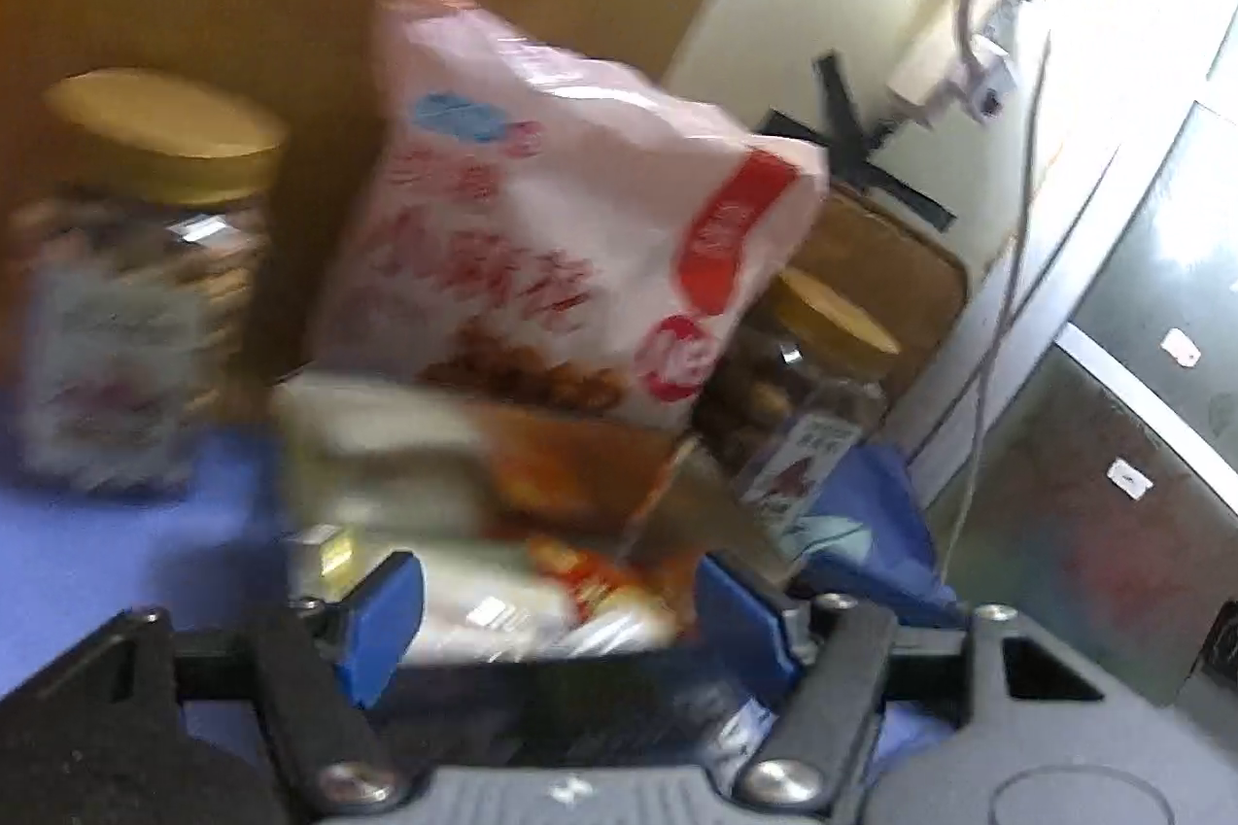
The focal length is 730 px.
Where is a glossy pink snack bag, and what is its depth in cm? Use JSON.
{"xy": [565, 236], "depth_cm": 30.1}
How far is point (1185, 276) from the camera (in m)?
0.44
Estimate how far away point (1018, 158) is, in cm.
50.8
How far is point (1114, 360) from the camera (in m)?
0.49
